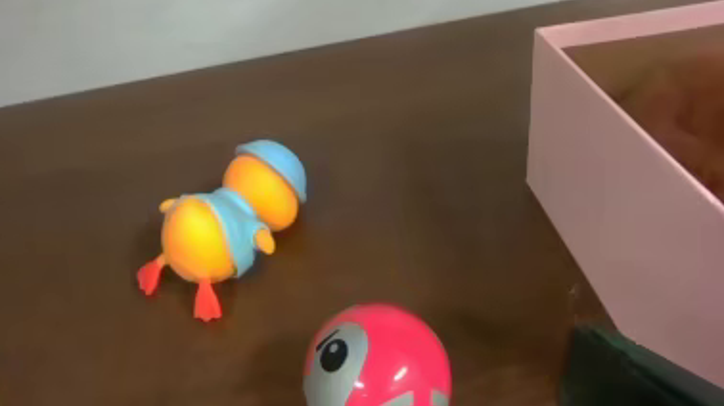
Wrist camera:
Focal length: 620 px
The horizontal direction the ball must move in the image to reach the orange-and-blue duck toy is left.
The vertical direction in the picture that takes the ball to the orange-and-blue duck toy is up.
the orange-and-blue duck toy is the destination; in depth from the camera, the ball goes farther
